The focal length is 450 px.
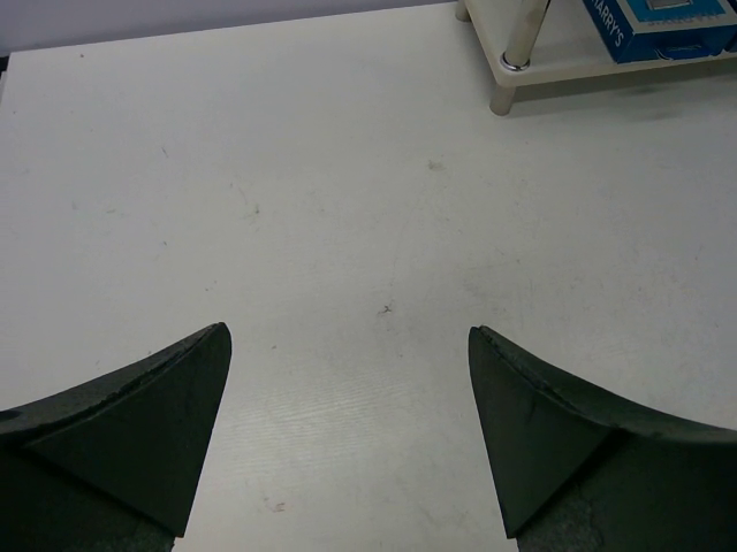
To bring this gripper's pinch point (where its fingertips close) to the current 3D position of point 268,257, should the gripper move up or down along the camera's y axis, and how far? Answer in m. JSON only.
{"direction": "up", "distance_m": 0.041}

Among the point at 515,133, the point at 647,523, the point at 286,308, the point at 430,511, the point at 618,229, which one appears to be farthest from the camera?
the point at 515,133

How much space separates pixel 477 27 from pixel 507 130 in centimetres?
11.6

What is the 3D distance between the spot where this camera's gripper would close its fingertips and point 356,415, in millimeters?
251

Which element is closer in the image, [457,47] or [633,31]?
[633,31]

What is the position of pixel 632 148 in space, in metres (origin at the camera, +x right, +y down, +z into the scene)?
(0.291, -0.145, 0.490)

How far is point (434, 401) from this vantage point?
1.262 ft

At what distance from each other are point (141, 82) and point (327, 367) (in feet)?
1.363

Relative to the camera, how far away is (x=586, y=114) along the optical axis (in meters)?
0.509

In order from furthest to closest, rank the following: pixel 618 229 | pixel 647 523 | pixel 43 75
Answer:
1. pixel 43 75
2. pixel 618 229
3. pixel 647 523

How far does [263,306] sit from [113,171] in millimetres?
235

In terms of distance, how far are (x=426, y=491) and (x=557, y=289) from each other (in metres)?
0.218

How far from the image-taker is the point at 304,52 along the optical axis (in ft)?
1.812

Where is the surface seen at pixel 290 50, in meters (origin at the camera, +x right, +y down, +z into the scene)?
(-0.093, -0.285, 0.553)

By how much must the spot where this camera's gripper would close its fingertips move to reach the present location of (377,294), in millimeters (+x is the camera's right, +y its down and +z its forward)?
(15, -4, 275)

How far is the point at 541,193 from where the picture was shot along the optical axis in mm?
468

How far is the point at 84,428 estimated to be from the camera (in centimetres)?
7.2

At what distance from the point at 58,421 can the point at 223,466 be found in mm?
329

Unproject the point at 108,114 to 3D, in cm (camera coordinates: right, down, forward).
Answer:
(-29.6, -19.2, 51.6)

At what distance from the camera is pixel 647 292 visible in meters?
0.422

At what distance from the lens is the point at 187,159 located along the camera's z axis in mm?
489

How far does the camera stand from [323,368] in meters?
0.397

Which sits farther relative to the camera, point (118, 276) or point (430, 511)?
point (118, 276)

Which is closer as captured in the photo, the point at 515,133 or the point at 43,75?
the point at 515,133

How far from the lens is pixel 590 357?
1.306ft

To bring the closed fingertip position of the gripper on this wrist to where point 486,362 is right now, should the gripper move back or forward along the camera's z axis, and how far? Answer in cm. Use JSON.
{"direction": "back", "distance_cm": 1.9}

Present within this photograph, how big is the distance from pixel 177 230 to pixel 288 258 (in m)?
0.118
